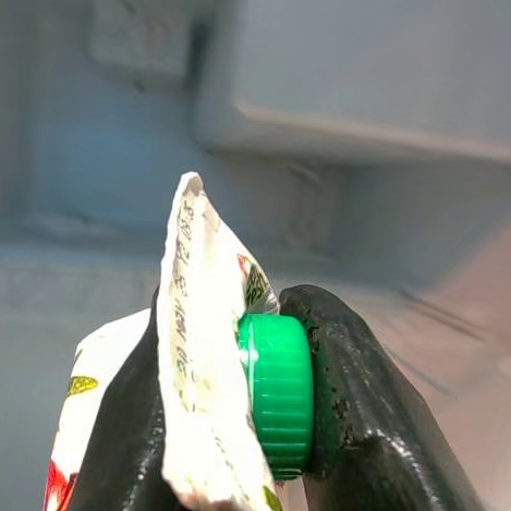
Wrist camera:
The distance between the lens and the green cap is 0.071 m.
Tip to tip, the green cap measures about 0.026 m.
